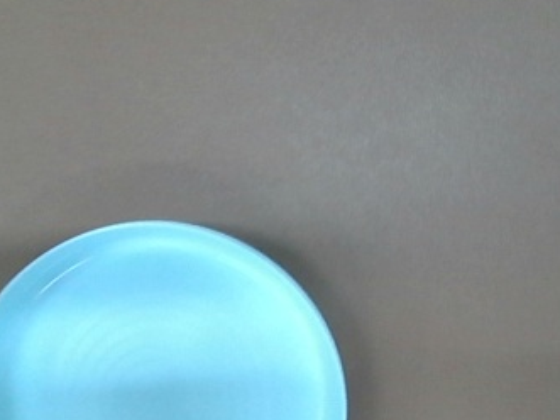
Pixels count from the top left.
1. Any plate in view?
yes
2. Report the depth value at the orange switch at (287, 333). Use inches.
I can't spot any orange switch.
